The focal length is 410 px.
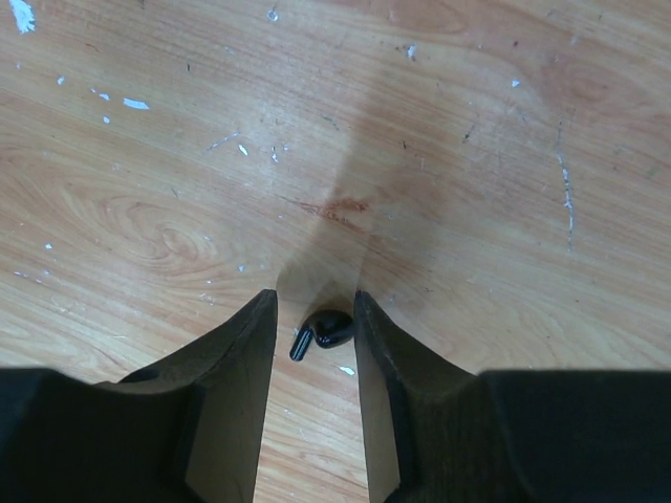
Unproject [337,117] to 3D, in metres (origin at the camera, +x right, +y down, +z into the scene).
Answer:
(0.001, -0.039, 0.123)

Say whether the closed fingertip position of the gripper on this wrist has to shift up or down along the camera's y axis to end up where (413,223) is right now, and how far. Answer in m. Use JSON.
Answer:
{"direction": "up", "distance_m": 0.028}

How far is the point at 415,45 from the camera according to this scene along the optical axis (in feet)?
0.361

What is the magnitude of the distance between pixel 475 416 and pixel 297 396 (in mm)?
154

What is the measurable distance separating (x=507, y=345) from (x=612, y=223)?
5.5 centimetres

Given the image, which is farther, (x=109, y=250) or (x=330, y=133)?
(x=109, y=250)

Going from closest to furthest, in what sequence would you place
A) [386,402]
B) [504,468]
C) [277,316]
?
[504,468]
[386,402]
[277,316]

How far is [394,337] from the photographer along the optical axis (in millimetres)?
99

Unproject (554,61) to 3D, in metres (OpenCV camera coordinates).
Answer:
(0.058, -0.049, 0.106)

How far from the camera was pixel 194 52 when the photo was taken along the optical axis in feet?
0.398

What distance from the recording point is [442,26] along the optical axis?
0.107 metres

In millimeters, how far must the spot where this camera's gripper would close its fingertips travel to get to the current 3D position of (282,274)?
16

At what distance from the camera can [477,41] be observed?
10.7 centimetres

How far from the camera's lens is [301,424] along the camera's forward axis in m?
0.189

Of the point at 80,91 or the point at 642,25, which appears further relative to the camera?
the point at 80,91

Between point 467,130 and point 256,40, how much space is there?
66 mm

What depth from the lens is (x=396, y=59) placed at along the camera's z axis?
0.112 metres

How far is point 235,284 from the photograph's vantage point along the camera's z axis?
0.158m

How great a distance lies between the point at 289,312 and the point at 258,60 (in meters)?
0.090

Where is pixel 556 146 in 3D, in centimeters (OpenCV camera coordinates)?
(6.4, -2.9, 11.5)

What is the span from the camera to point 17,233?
167 millimetres

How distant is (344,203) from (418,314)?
5.0cm

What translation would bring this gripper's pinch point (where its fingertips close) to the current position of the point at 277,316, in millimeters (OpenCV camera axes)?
(-14, 6, 3)

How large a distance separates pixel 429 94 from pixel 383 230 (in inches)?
1.75

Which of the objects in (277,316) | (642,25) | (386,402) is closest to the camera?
(386,402)

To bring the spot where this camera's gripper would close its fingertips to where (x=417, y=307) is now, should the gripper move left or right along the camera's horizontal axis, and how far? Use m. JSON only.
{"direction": "right", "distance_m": 0.037}

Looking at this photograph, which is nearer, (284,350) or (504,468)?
(504,468)
